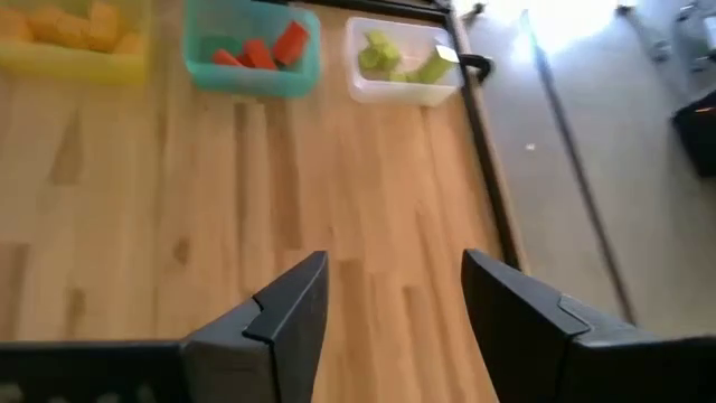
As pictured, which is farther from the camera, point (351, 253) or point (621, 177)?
point (621, 177)

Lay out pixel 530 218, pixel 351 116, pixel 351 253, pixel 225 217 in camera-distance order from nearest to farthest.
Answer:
pixel 225 217, pixel 351 253, pixel 351 116, pixel 530 218

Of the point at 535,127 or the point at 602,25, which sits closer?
the point at 535,127

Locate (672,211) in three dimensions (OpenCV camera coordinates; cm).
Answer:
(180.5, 5.3, 210.0)

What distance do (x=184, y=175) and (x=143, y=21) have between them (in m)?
0.21

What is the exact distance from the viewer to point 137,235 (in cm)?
44.4

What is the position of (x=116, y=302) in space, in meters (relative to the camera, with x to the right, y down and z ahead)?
(-0.285, 0.116, 0.414)

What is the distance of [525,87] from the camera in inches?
82.32

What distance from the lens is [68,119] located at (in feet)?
1.53

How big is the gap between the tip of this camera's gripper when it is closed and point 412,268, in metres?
0.44

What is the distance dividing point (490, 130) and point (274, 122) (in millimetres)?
387

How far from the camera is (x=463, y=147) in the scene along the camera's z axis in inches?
25.68

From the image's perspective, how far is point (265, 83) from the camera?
1.747 ft

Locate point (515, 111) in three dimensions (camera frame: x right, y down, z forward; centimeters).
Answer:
(83.4, -50.0, 199.8)

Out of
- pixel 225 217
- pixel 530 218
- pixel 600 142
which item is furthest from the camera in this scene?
pixel 600 142

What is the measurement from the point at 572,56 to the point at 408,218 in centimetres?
239.6

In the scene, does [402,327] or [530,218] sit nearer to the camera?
[402,327]

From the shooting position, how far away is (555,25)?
2.42m

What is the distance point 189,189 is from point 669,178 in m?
2.71

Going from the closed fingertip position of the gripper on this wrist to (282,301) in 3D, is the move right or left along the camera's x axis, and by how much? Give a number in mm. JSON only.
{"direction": "left", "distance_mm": 27}

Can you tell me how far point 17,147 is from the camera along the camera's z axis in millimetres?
437

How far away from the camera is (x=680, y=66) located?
2710mm

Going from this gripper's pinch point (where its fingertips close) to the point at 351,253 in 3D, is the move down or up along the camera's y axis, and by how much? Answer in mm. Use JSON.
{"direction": "down", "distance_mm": 55}

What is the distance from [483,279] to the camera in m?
0.09

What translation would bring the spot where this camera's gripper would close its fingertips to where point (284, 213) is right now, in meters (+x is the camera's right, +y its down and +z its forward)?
(-0.122, -0.003, 0.402)

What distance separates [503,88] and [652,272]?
125.3cm

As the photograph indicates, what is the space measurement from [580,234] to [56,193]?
203.0 cm
